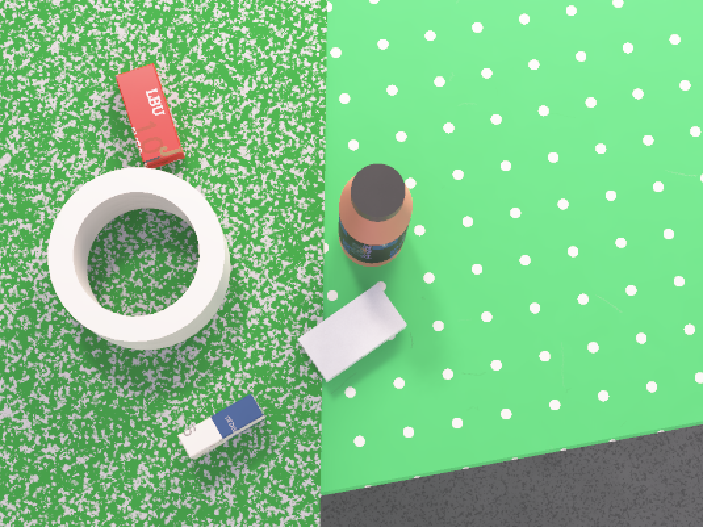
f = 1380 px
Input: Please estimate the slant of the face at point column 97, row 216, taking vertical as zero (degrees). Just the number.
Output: 0
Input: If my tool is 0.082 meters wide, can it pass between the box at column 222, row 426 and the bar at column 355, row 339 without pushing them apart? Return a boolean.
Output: false
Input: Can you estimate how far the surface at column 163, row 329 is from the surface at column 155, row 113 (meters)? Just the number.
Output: 0.145
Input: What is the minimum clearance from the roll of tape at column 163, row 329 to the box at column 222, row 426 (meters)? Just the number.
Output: 0.053
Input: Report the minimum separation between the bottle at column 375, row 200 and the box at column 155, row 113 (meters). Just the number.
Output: 0.108
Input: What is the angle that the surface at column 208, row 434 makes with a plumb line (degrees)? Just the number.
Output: 90
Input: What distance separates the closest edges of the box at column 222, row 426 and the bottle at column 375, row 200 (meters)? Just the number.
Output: 0.107
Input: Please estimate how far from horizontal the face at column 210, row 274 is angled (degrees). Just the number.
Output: 0
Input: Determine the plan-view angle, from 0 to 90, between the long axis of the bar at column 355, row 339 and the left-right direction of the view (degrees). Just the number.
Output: 35
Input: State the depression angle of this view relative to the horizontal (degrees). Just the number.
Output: 80
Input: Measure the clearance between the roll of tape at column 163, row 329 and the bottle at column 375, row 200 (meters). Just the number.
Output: 0.070
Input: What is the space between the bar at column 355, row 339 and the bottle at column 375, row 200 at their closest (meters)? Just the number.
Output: 0.013
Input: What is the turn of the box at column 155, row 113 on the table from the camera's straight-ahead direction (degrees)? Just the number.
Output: 23
